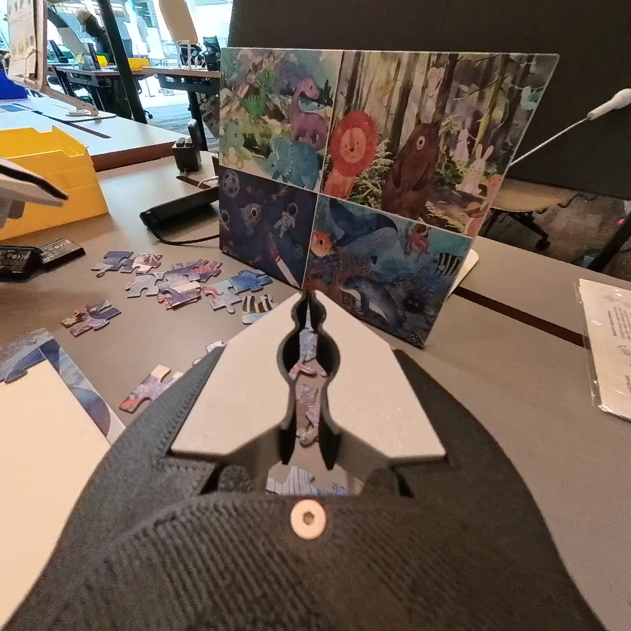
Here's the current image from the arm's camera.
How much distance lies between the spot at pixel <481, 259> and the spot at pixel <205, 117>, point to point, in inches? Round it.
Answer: ~141 in
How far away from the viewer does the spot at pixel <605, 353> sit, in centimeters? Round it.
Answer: Its depth is about 29 cm.
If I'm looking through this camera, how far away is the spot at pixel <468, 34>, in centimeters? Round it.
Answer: Its depth is about 22 cm.
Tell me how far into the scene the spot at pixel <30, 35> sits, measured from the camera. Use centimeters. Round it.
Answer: The depth is 82 cm.
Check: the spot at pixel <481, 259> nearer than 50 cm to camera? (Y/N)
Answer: Y
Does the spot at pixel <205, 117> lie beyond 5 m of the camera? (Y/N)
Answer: N
